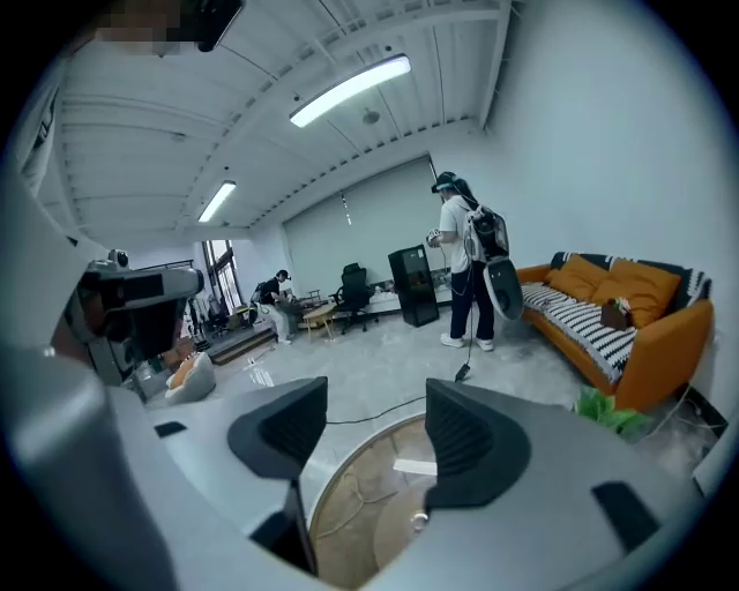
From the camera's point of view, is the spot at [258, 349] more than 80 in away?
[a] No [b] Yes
[b] Yes
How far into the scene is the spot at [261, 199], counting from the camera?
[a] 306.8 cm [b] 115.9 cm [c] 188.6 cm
[a] 306.8 cm
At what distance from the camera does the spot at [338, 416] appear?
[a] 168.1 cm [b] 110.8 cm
[b] 110.8 cm
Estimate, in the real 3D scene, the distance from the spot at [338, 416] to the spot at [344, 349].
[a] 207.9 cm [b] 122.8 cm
[b] 122.8 cm
